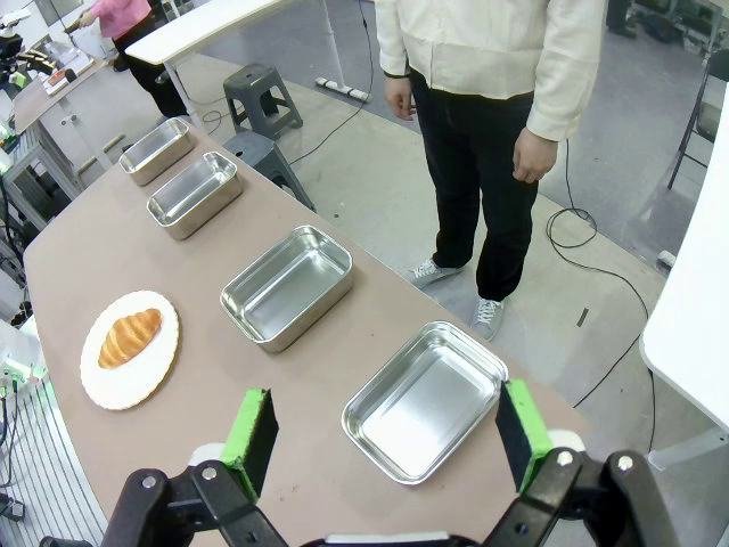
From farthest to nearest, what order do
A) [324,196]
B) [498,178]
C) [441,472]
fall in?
[324,196], [498,178], [441,472]

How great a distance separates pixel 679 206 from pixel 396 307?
1878 mm

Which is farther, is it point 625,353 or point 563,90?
point 625,353

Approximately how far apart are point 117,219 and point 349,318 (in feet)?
2.058

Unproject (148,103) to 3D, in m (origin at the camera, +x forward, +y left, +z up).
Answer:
(3.093, 1.944, 1.610)

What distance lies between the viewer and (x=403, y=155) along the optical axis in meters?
2.101

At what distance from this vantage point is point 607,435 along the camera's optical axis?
3.908 ft

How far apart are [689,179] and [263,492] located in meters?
2.382

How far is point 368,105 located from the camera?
2.402 metres

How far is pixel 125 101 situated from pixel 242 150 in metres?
2.693

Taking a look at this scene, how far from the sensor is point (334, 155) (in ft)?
7.207

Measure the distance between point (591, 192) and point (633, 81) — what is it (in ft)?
4.363

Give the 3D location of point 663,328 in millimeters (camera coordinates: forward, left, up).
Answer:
(491, -440, -68)

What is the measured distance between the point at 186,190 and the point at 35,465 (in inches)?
29.50

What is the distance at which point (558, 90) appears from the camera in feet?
1.955

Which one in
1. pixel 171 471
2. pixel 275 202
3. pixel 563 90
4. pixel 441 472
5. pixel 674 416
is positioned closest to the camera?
pixel 441 472

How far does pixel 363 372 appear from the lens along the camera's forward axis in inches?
21.24

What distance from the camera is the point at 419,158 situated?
2065mm

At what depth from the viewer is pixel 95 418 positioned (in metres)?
0.562

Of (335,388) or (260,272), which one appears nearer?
(335,388)

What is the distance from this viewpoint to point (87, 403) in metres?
0.581

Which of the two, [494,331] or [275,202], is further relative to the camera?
[494,331]

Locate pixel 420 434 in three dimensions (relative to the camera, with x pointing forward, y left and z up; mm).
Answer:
(478, -68, -187)
